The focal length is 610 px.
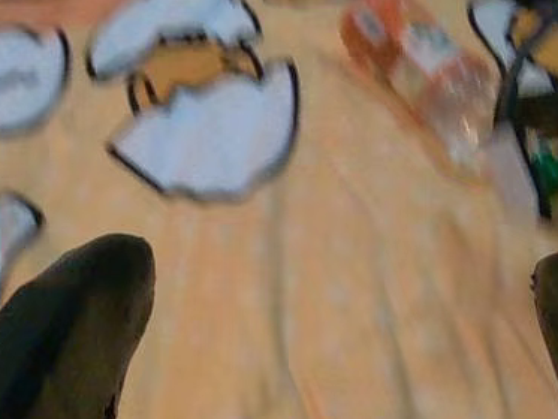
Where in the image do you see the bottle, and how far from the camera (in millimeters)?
(422, 66), 366 millimeters

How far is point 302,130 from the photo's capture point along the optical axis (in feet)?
1.240

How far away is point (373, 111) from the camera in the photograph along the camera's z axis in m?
0.388

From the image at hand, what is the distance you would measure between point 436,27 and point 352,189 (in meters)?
0.124

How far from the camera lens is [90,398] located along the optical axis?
0.253ft

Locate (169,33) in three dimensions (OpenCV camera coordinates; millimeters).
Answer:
(-83, -133, 463)

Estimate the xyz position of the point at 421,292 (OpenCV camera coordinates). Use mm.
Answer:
(70, 41, 301)

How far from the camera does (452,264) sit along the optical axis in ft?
1.026

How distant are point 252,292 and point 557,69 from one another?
27.1 centimetres

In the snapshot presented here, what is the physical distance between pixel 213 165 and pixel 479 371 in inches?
7.26

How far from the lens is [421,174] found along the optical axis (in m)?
0.352

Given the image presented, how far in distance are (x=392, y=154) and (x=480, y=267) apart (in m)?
0.088

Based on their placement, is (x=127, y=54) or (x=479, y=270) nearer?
(x=479, y=270)

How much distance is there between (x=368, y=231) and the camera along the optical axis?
326 millimetres

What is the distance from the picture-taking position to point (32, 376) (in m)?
0.063

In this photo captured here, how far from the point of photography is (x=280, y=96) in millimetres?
402

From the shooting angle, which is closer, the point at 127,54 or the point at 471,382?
the point at 471,382
